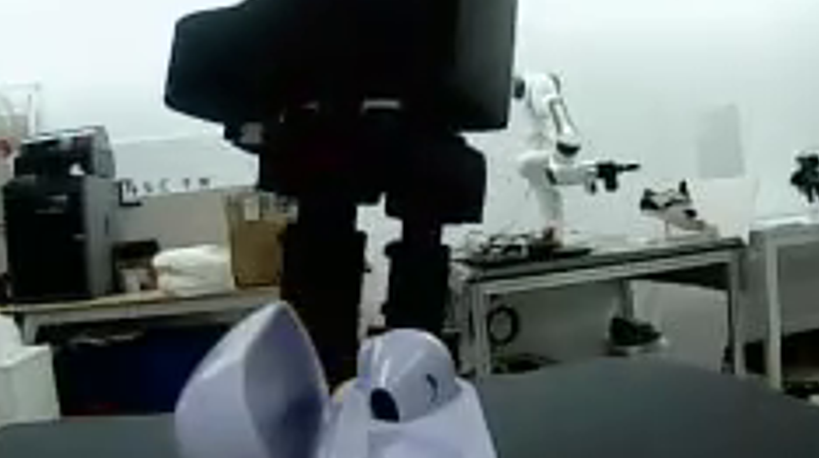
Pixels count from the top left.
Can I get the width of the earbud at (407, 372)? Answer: 15 mm
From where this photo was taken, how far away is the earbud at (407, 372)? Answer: 110 mm
